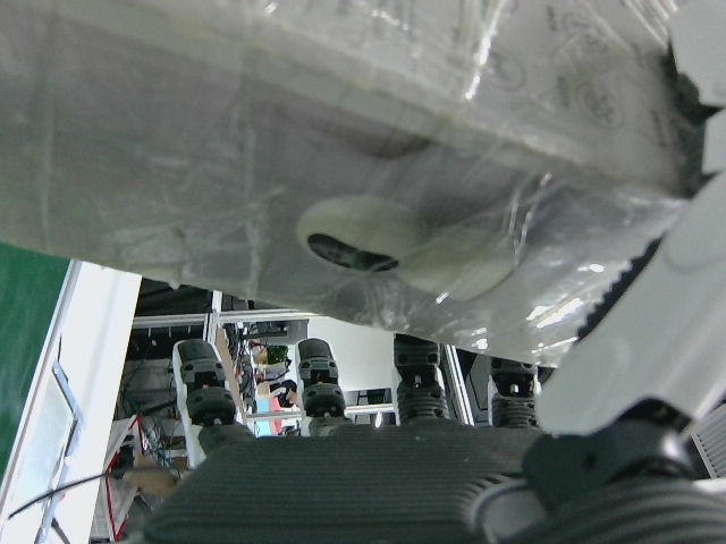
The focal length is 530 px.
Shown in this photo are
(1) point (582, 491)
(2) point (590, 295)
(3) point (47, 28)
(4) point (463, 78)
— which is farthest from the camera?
(2) point (590, 295)

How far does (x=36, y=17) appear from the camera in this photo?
0.153 meters

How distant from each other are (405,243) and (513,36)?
0.214 ft

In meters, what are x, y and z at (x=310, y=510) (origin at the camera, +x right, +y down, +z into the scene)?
(-0.011, 0.047, 0.104)

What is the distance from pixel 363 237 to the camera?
16.5 cm

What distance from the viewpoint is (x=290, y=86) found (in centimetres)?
12.2

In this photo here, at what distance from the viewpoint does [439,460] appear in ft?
0.397

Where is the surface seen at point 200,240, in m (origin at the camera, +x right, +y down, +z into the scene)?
(-0.054, -0.012, 0.174)

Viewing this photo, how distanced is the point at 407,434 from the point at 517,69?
0.321ft

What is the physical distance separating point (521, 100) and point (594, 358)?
0.223 ft

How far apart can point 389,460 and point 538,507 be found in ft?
0.108

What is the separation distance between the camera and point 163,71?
12.2 cm

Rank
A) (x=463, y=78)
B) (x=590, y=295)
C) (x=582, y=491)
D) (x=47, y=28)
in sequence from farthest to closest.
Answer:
1. (x=590, y=295)
2. (x=47, y=28)
3. (x=463, y=78)
4. (x=582, y=491)

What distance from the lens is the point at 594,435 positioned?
100 mm

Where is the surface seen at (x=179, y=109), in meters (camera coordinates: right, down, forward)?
(-0.046, -0.041, 0.130)

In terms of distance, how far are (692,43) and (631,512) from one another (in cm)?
15.3

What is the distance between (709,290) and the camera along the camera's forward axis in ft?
0.353

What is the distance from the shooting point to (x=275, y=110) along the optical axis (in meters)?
0.127

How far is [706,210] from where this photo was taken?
11.4 centimetres

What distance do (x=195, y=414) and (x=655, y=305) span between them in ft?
0.691

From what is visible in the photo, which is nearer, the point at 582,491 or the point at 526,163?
the point at 582,491

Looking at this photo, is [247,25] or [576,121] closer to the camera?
[576,121]

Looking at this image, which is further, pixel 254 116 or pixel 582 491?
pixel 254 116
